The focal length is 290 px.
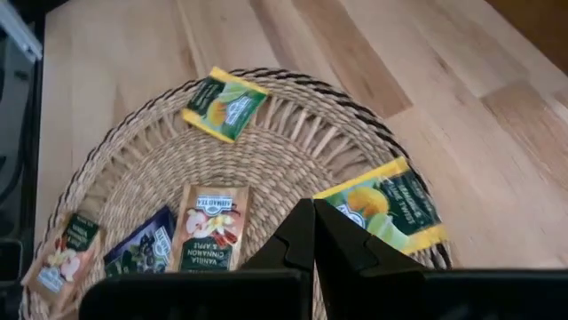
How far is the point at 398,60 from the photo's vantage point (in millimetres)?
263

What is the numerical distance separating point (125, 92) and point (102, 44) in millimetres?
114

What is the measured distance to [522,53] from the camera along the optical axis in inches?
9.21

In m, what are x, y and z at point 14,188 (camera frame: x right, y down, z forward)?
(-0.310, 0.030, 0.324)

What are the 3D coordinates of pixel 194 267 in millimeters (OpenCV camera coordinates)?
(-76, 85, 233)

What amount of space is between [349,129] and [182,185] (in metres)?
0.16

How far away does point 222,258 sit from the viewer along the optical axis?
0.757ft

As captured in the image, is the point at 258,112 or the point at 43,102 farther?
the point at 43,102

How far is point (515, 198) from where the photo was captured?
0.20 metres

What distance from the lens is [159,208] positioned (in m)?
0.27

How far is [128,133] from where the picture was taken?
0.32 m

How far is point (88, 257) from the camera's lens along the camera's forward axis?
0.868ft

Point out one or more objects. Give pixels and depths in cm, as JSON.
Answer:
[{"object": "brown vanilla-cinnamon sachet", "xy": [210, 228], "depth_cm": 24.2}, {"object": "yellow-edged green sachet", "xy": [385, 209], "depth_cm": 21.0}]

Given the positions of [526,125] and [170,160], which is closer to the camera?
[526,125]

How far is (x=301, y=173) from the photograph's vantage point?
0.24 metres

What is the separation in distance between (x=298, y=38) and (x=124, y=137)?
0.717 ft

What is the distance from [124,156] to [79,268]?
114 mm
